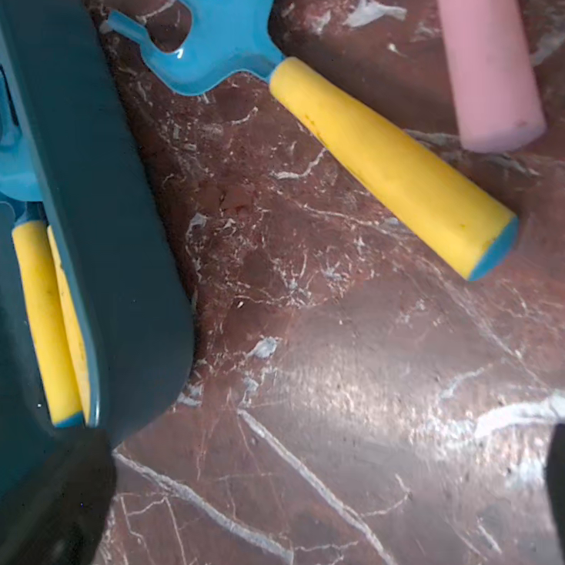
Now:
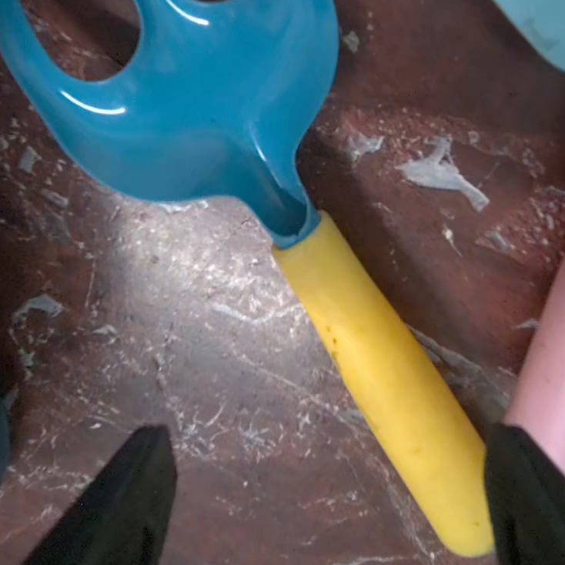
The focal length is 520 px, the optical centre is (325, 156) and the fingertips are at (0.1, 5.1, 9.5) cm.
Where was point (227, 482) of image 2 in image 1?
[329, 325]
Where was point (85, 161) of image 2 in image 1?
[183, 97]
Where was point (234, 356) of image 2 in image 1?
[301, 209]
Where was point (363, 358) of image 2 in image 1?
[329, 123]
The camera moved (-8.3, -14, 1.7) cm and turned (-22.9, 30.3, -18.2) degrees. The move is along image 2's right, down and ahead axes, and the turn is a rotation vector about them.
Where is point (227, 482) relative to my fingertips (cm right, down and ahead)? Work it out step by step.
In image 1: (329, 325)
Lens distortion: small
Without the rotation = (329, 325) rotated by (22.9, -30.3, 18.2) degrees = (7, 63)
Parallax in y = 63 - 482 = -419 px
Pixels from centre = 63 - 156 = -93 px
Depth = (focal length * move down - pixels from centre * move ahead) / parallax = (520 * (-14) - (-93) * 1.7) / (-419) = (-7280 - (-158.1)) / (-419) = -7121.9 / (-419) = 17.0 cm
Right of the camera ~ -3.2 cm
Down from the camera ~ 10.0 cm
Offset = (right, down, depth) - fingertips = (-3.2, 10.0, 17.0) - (0.1, 5.1, 9.5) = (-3.3, 4.9, 7.5) cm
Would closing now pinch that exact spot? no
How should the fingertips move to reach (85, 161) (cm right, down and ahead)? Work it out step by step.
In image 1: (183, 97)
Lens distortion: small
Without the rotation = (183, 97) rotated by (22.9, -30.3, 18.2) degrees = (-188, -352)
Parallax in y = -352 - 161 = -513 px
Pixels from centre = -352 - 156 = -508 px
Depth = (focal length * move down - pixels from centre * move ahead) / parallax = (520 * (-14) - (-508) * 1.7) / (-513) = (-7280 - (-863.6)) / (-513) = -6416.4 / (-513) = 12.5 cm
Right of the camera = (x - centre x) * depth / focal length = (85 - 325) * 12.5 / 520 = -5.8 cm
Down from the camera = (y - centre y) * depth / focal length = (161 - 156) * 12.5 / 520 = 0.1 cm
Offset = (right, down, depth) - fingertips = (-5.8, 0.1, 12.5) - (0.1, 5.1, 9.5) = (-5.9, -5.0, 3.0) cm
Would closing now pinch that exact spot? no
